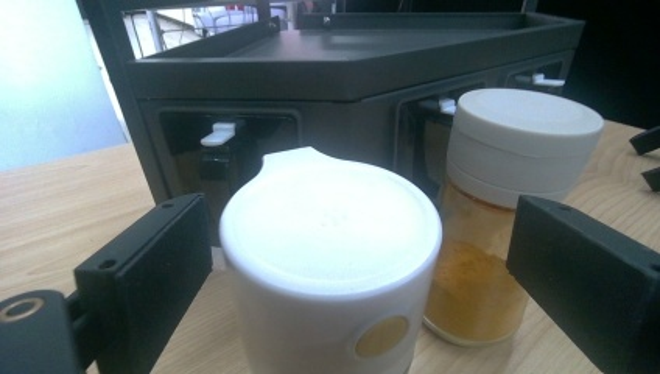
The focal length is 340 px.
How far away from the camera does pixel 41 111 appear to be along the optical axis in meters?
1.440

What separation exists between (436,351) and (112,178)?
330mm

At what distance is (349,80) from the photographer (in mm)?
154

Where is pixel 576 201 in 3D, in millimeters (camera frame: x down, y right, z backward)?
(12, 204, -277)

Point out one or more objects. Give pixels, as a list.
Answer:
- white-lidded jar (330, 257)

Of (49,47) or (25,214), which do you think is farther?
(49,47)

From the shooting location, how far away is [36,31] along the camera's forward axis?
1350mm

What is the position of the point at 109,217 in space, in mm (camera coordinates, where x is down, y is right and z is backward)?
(25, -183, -279)

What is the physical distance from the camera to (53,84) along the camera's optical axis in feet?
4.714

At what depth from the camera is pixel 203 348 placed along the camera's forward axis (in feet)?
0.526

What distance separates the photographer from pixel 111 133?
65.18 inches

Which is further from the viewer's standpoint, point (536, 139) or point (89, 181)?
point (89, 181)

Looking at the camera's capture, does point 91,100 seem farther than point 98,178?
Yes

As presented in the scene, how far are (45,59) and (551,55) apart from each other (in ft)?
5.952

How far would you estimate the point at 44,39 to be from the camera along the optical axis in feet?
4.502

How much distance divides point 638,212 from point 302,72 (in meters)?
0.283

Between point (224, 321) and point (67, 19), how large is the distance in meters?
1.786

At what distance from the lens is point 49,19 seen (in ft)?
4.472
